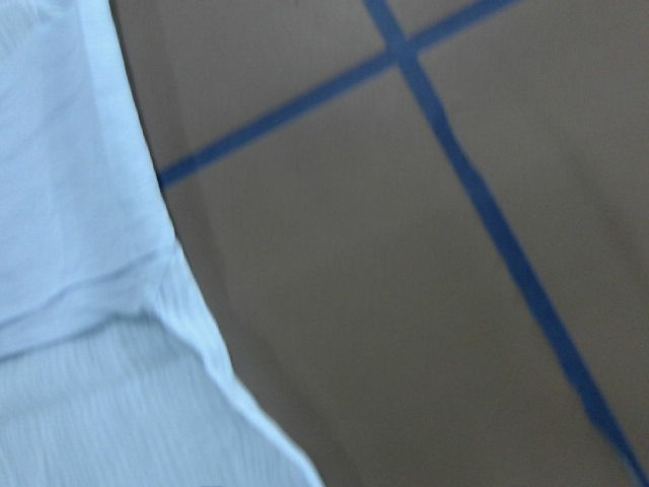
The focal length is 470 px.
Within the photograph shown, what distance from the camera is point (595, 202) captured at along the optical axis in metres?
0.204

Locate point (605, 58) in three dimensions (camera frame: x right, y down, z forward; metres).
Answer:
(0.124, -0.081, 0.207)

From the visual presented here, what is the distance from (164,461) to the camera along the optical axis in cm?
23.5

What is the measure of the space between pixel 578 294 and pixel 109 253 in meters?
0.223

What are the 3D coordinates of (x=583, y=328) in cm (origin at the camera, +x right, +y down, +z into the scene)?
(11.1, 3.7, 20.2)

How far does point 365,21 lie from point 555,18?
0.285 ft

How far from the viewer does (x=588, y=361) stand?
20.0 centimetres

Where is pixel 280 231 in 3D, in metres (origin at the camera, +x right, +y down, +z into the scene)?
(-0.022, -0.005, 0.232)

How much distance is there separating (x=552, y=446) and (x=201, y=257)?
18.3cm

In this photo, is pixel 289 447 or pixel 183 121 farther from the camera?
pixel 183 121

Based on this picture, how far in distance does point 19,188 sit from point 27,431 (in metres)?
0.133

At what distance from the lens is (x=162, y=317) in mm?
235

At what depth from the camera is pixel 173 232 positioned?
0.785ft

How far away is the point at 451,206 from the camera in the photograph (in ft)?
0.709

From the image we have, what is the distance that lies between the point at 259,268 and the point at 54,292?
0.374 feet

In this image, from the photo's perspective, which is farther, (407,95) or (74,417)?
(74,417)

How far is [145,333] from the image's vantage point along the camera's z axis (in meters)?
0.240

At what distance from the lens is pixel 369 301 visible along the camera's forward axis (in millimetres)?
221

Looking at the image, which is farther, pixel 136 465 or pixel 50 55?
pixel 50 55

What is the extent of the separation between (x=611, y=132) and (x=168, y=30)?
0.225 metres

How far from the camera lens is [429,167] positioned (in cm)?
21.9
